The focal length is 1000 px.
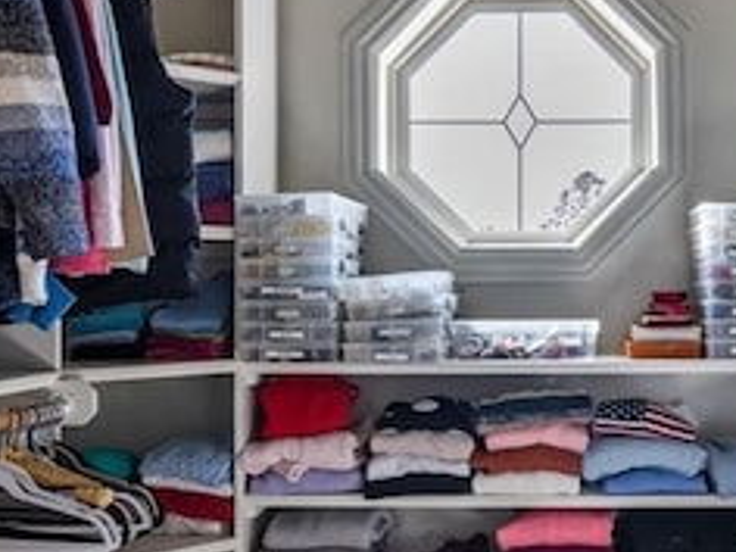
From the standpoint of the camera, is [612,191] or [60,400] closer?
[60,400]

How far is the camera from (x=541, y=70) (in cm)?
266

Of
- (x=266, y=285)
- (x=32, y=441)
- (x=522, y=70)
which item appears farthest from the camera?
(x=522, y=70)

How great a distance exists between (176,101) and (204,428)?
3.55ft

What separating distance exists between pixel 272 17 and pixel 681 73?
1023mm

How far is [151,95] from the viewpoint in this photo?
5.54ft

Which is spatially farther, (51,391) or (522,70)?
(522,70)

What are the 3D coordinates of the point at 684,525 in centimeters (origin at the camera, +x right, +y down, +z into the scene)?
(73, 57, 218)

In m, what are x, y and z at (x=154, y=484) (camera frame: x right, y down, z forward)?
(-0.46, 0.47, 2.31)

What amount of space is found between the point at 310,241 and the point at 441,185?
1.83 feet

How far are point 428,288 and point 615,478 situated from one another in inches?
23.5

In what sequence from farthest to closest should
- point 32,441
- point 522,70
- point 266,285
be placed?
point 522,70, point 266,285, point 32,441

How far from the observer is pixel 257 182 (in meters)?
2.37

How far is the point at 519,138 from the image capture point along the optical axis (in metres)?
2.67

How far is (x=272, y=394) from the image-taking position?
2309mm

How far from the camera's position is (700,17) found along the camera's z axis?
2.46 m

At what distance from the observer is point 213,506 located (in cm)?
227

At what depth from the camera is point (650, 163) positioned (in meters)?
2.47

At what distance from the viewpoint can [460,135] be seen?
106 inches

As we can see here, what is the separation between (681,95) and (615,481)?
995 mm

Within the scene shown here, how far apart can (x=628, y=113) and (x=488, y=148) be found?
1.27ft

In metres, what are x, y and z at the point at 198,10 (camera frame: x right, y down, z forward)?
(-0.40, -0.65, 2.58)

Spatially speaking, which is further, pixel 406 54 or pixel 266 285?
pixel 406 54
